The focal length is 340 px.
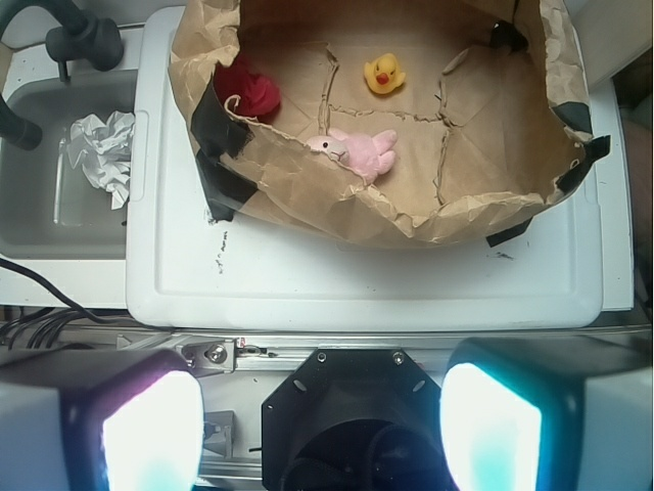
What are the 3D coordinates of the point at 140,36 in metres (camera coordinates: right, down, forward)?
(-0.167, -0.209, 0.311)

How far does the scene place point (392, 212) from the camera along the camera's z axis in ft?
0.502

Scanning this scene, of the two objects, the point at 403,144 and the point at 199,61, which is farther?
the point at 403,144

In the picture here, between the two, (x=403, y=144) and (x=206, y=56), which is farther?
(x=403, y=144)

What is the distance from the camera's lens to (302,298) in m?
0.281

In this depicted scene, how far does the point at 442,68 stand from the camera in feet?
0.949

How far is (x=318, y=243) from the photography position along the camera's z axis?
283 millimetres

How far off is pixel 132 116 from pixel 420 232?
0.304 m

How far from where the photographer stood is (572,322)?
269mm

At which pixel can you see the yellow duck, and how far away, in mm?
[385, 74], 269 mm

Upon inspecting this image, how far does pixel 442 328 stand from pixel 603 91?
26.6 cm

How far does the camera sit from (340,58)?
11.53 inches

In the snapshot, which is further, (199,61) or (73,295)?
(73,295)

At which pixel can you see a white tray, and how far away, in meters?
[358, 276], 0.280 meters

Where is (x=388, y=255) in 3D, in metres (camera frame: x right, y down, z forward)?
(0.064, 0.004, 0.280)

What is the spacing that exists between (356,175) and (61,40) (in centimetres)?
31.0

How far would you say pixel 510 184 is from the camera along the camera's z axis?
0.277 metres

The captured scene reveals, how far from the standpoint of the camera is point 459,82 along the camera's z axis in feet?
0.941

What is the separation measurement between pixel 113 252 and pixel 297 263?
0.171 metres
